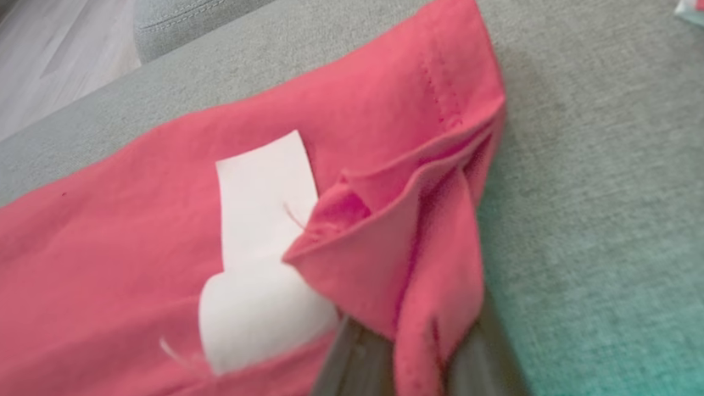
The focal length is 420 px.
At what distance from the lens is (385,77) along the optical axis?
107mm

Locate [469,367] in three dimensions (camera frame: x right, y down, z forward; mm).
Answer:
(18, 26, 62)

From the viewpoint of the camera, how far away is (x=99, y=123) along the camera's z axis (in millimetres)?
229

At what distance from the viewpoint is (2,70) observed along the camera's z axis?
1.816 metres

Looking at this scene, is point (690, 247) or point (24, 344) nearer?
point (690, 247)

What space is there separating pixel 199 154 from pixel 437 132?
0.072 m

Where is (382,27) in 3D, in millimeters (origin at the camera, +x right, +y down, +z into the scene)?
(12, -66, 161)

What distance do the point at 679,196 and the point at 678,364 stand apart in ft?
0.113

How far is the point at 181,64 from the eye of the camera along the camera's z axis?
0.765 feet

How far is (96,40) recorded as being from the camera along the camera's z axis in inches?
59.68

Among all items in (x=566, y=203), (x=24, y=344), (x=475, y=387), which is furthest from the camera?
(x=24, y=344)

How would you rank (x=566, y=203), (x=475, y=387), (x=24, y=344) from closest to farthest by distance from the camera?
1. (x=475, y=387)
2. (x=566, y=203)
3. (x=24, y=344)

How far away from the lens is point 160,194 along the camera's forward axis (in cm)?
12.9

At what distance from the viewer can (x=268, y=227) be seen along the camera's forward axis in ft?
0.357

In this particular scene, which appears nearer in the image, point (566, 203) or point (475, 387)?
point (475, 387)

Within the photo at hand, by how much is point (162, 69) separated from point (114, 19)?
1.596 metres

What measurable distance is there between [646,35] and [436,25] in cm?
6.0

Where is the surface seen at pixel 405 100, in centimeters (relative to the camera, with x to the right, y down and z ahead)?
(1.3, -2.4, 10.2)

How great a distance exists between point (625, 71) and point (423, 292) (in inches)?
3.24

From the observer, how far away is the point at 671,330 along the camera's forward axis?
67mm

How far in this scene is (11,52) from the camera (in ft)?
6.221

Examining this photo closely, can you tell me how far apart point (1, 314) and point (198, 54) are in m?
0.148

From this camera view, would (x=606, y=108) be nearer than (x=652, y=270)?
No
